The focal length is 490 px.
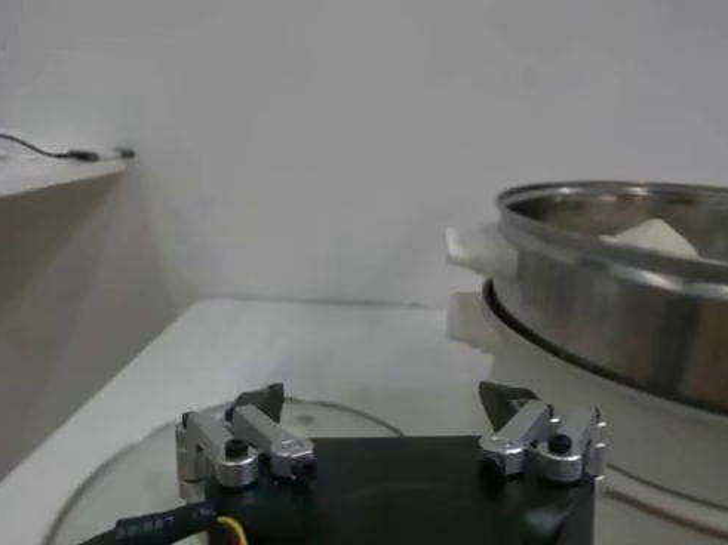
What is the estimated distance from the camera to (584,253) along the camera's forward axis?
258 mm

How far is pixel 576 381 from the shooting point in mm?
276

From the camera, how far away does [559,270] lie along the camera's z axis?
0.901ft

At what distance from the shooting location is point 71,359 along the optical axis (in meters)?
0.808

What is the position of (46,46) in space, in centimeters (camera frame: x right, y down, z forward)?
(-43.5, -30.9, 65.8)

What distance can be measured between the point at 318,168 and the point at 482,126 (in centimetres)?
22.8

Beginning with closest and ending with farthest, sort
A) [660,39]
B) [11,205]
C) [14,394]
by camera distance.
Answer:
1. [660,39]
2. [11,205]
3. [14,394]

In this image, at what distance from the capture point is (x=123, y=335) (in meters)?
0.787

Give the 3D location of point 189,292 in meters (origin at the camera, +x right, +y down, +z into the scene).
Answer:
(-0.273, 0.031, 0.755)

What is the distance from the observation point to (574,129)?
636 mm

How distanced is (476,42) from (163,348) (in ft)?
1.791

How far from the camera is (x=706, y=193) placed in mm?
431

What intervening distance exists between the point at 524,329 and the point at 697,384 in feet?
0.325

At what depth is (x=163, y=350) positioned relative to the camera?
591 millimetres

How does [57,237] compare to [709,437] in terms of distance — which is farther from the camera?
[57,237]

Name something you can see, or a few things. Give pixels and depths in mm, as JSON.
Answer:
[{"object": "steamer", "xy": [664, 298], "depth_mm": 231}]

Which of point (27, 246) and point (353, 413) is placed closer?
point (353, 413)

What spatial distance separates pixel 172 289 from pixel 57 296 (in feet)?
0.646
